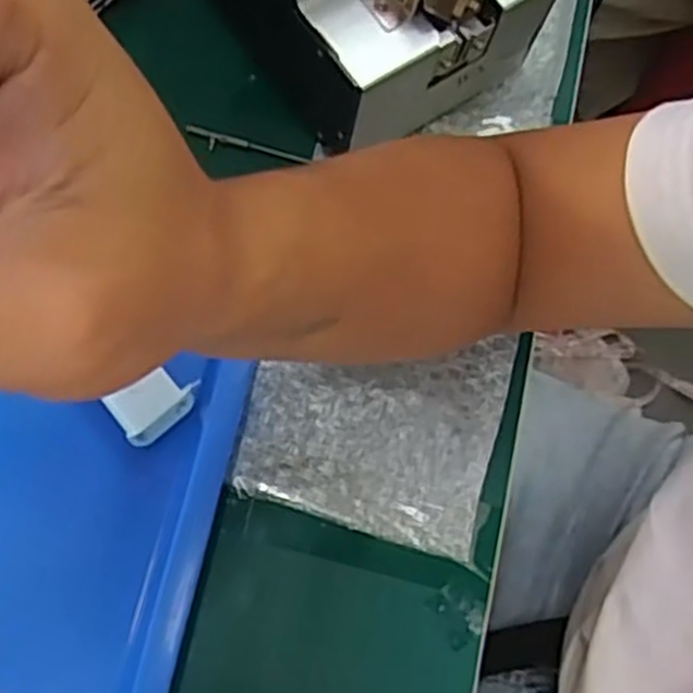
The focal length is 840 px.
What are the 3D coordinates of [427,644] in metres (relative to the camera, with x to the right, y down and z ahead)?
(0.034, 0.131, 0.384)

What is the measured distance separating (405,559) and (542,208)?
0.17 metres

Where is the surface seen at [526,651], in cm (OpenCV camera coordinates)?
(10.4, 17.9, 51.9)

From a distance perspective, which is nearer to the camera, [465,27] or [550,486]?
[465,27]

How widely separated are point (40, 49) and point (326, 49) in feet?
0.91

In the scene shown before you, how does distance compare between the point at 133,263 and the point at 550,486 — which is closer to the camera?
the point at 133,263

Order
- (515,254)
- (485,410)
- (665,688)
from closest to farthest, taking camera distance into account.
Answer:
(515,254)
(665,688)
(485,410)

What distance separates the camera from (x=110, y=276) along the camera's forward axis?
134 millimetres

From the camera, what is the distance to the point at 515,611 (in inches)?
21.14

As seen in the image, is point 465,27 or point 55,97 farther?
point 465,27

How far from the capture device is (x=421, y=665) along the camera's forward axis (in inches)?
15.03

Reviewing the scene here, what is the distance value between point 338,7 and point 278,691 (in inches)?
12.10

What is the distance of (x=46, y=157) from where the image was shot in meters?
0.13

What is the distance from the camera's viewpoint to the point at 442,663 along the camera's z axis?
383mm

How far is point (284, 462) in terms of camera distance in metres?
0.40

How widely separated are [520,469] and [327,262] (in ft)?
1.22

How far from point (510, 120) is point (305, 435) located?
0.21m

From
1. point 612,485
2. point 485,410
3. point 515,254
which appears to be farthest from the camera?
point 612,485

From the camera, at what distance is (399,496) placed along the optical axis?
403 millimetres

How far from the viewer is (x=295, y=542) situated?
0.39 meters

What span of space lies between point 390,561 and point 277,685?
7.4cm

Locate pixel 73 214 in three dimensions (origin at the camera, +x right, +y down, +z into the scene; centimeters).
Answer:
(-4.5, -2.2, 13.3)

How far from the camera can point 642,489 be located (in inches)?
21.72
